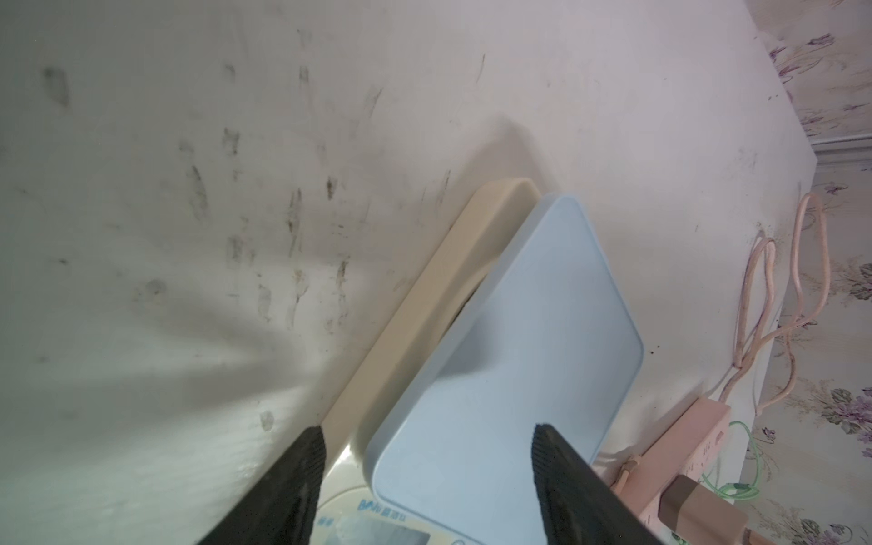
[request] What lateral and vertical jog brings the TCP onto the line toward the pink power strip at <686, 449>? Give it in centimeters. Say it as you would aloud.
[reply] right twenty-five centimetres / down nineteen centimetres
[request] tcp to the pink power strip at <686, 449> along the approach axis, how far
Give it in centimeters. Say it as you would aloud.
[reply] thirteen centimetres
